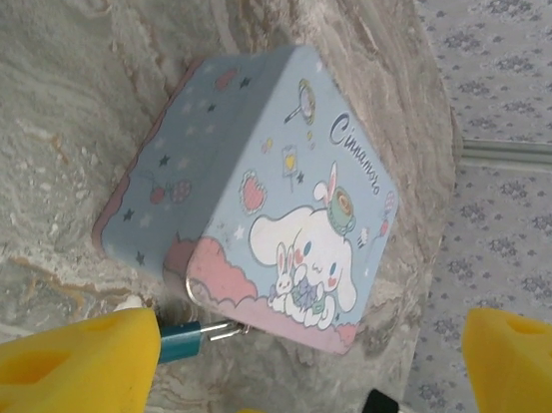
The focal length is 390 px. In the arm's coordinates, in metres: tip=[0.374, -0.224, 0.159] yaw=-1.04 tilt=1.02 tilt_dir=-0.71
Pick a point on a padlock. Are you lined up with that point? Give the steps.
Padlock: at (180, 340)
Going straight down, the gripper lands at: (38, 235)
Gap right in the picture ~ 0.059 m
Gap up in the picture ~ -0.075 m
Picture right, in the arm's axes = (cos(yaw), sin(yaw)) = (cos(-1.04), sin(-1.04)) = (0.506, -0.862)
Picture up, in the arm's axes = (-sin(yaw), cos(yaw)) = (0.862, 0.506)
Move = gap right * picture right + gap up * picture up = 0.059 * (0.506, -0.862) + (-0.075) * (0.862, 0.506) = (-0.035, -0.089) m
Goal = tip + move = (0.374, -0.224) + (-0.035, -0.089) = (0.339, -0.313) m
Length of the move = sqrt((-0.035)**2 + (-0.089)**2) = 0.096 m
Lined up (within 0.02 m)? 0.096 >= 0.02, so no
